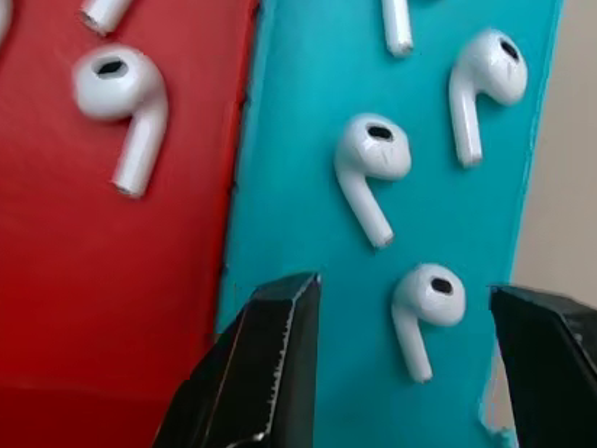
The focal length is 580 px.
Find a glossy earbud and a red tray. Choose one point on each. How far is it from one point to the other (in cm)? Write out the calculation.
Glossy earbud: pixel (116, 81), depth ≈ 11.5 cm
Red tray: pixel (64, 293), depth ≈ 12.9 cm
Gap across the image ≈ 4.7 cm
Depth gap = 12.9 - 11.5 = 1.4 cm
Total distance = sqrt(gap across the image^2 + depth gap^2) = sqrt(4.7^2 + 1.4^2) = 4.9 cm
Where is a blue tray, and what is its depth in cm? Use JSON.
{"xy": [325, 68], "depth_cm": 13.4}
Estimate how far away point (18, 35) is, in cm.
12.0
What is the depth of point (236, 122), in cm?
13.1
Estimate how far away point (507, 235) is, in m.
0.15
